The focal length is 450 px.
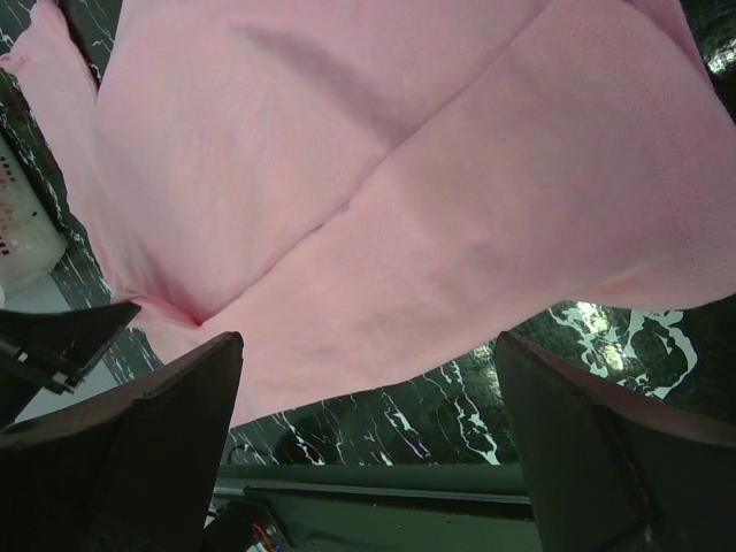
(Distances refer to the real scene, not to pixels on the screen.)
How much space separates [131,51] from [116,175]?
14.9 cm

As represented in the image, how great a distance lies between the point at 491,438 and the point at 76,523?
25.5 centimetres

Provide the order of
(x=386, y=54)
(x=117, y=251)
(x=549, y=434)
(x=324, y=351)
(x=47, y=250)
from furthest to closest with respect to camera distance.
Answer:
(x=47, y=250) → (x=117, y=251) → (x=324, y=351) → (x=386, y=54) → (x=549, y=434)

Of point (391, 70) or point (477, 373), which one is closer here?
point (391, 70)

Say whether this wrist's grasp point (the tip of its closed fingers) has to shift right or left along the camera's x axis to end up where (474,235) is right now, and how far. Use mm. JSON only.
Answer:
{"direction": "right", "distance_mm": 50}

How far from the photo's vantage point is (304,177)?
0.28 meters

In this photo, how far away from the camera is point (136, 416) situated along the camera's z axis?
0.08m

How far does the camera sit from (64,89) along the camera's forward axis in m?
0.45

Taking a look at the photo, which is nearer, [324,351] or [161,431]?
[161,431]

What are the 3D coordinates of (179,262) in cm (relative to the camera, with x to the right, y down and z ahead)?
(-19.1, -1.8, 44.5)

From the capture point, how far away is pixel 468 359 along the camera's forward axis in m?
0.27

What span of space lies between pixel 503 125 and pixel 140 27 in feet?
0.94

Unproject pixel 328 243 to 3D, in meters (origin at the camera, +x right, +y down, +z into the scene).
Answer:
(-0.029, -0.024, 0.291)

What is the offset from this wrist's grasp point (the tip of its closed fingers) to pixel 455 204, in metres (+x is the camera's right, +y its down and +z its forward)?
(0.042, -0.056, 0.067)

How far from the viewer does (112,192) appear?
47.6 cm

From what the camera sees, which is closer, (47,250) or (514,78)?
(514,78)

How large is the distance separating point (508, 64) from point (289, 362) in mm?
288

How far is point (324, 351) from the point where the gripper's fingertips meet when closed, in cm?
20.2

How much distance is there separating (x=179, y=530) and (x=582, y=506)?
0.284 ft

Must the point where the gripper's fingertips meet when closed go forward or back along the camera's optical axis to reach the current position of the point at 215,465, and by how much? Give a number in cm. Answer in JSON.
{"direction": "back", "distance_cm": 2.6}

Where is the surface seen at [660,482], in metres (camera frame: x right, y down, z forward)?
(0.041, 0.029, 0.064)

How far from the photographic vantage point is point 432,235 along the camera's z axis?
23.1 centimetres

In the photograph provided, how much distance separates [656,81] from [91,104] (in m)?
0.46

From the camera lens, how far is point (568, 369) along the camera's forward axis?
105 mm

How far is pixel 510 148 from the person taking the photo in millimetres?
191

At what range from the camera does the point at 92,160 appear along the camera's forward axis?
0.47 metres

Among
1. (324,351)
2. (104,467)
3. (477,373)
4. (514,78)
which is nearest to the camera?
(104,467)
